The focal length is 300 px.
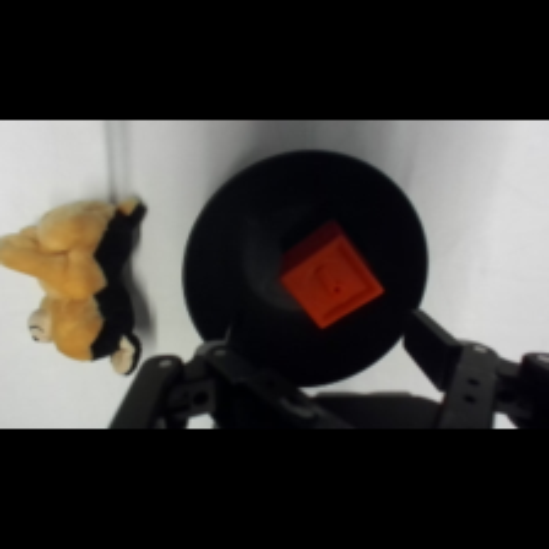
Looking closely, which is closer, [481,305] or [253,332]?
[253,332]

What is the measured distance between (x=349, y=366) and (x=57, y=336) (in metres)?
0.219

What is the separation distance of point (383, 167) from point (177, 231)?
0.184 metres

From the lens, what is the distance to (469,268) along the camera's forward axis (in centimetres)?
27.9

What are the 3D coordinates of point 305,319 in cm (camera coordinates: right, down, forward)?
(2.7, 3.9, 27.6)

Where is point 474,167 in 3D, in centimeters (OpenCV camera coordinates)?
(17.0, -9.5, 25.4)

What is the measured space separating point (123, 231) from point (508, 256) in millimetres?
340

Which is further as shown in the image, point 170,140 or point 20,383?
point 20,383

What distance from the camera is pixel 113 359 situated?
236 mm

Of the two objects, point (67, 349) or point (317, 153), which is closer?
point (317, 153)

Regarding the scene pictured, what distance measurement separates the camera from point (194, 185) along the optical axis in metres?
0.246

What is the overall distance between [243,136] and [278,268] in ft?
0.369

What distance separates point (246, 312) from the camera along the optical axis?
0.868ft

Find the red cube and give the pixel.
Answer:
(332,283)

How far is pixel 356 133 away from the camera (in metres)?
0.242

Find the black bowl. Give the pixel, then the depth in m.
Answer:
[226,246], 0.246 m

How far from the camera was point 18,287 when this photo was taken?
26.2 centimetres

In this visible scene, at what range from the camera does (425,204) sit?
0.261 m

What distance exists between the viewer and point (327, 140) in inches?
9.53
